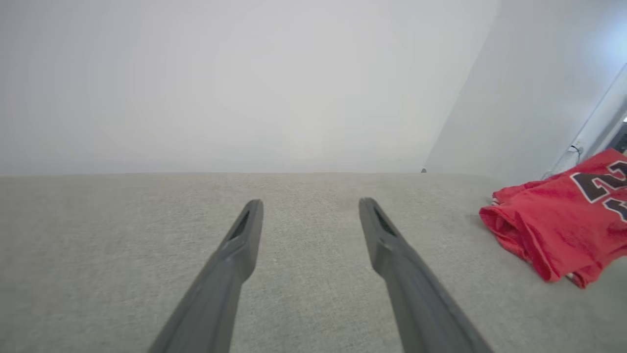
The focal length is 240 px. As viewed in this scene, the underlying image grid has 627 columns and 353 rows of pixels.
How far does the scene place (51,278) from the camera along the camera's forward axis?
6.65 inches

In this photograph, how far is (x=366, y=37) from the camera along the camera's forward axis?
1.544ft

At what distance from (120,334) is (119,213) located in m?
0.13

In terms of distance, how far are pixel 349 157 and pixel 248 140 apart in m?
0.26

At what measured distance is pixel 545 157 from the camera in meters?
1.05

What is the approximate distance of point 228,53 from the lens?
0.40 meters

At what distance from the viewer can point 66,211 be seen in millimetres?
231

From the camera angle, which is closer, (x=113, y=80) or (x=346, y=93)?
(x=113, y=80)

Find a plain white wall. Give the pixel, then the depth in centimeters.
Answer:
(244, 74), 42.9 centimeters

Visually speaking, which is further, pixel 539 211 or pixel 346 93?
pixel 346 93

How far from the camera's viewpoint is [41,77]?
0.33 m

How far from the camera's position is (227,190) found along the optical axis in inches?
12.08

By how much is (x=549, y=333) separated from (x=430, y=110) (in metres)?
0.53

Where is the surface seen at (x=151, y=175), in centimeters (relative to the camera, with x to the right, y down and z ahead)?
(-21.2, 1.1, 31.7)

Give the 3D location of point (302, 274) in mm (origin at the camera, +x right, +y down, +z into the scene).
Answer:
(-8, 93, 209)

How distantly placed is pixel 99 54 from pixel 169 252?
1.091ft

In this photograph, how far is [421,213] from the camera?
0.33 meters

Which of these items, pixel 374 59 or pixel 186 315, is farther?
pixel 374 59
